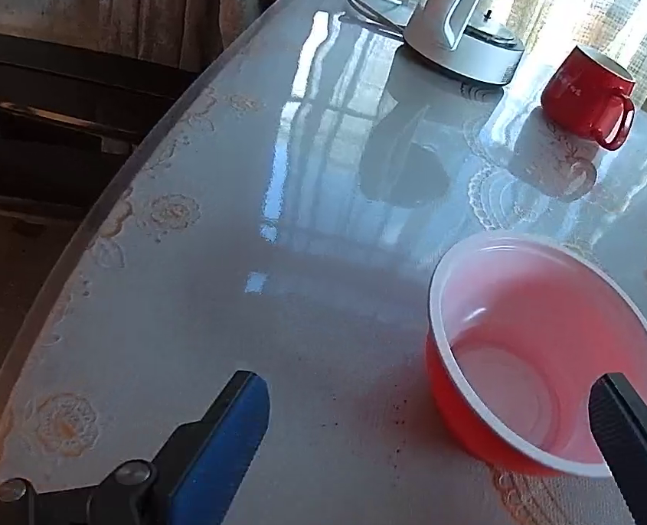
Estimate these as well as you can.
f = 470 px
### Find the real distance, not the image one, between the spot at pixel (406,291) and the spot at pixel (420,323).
0.020 m

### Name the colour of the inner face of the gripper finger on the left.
The inner face of the left gripper finger is blue.

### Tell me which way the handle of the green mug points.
The mug is red, not green, and its handle points towards the lower right.

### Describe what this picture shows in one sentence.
A gripper reaches over a glossy table with a patterned cover, where a red bowl with a white rim, a red mug and a white kettle-like appliance stand near a bright window.

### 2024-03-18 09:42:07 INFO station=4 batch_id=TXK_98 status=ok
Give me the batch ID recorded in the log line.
The batch ID is TXK_98.

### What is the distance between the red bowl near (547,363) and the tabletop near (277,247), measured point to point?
0.147 m

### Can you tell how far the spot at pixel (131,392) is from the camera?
0.169 m

